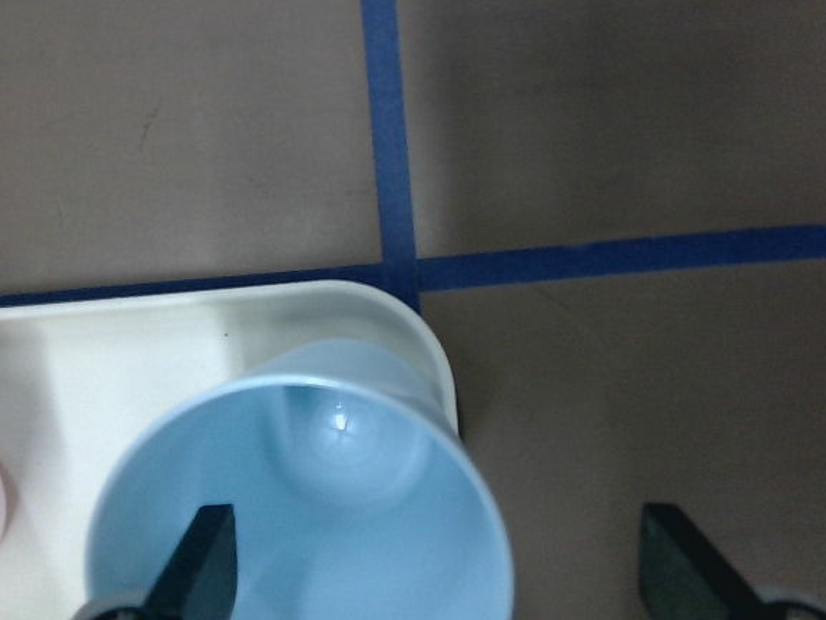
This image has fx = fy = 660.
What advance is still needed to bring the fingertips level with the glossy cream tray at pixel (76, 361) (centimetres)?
4.0 cm.
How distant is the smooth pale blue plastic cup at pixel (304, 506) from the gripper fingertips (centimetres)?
5.0 cm.
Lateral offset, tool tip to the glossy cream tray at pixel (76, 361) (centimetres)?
Left: 10.7 cm.
